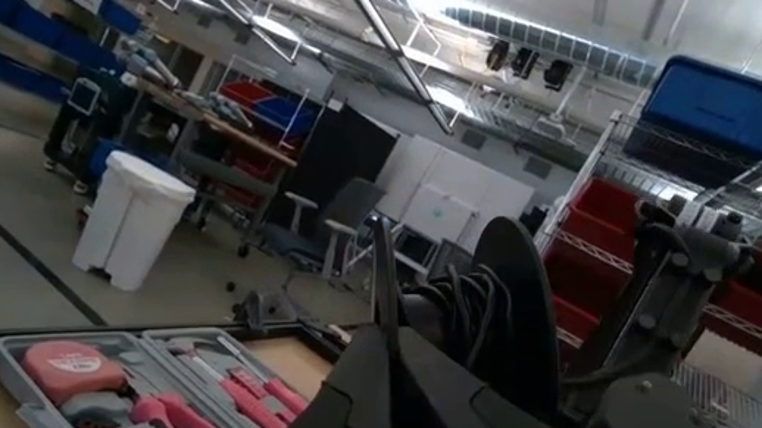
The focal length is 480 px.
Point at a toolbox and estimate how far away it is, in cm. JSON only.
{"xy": [111, 394], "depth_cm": 35.9}
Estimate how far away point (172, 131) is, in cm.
369.2
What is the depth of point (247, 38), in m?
5.053
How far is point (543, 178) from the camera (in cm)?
474.9
